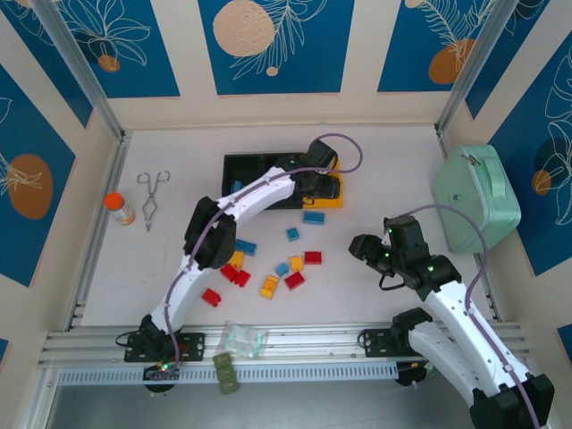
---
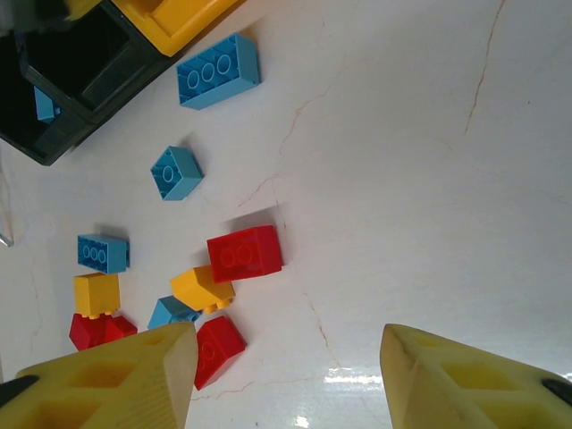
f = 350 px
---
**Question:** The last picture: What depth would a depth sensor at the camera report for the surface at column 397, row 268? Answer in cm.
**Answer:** ~19.7 cm.

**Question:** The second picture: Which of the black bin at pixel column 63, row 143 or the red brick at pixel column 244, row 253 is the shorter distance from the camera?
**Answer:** The red brick.

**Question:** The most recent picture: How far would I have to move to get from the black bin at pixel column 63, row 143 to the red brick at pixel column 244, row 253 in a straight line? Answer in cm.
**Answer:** ~26.6 cm.

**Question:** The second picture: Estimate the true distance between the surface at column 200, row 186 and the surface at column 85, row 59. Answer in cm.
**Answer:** ~18.0 cm.

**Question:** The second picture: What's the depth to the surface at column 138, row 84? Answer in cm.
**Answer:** ~29.4 cm.

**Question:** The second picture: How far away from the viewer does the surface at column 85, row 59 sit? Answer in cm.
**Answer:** ~33.4 cm.

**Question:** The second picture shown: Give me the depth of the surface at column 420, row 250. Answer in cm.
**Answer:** ~18.9 cm.

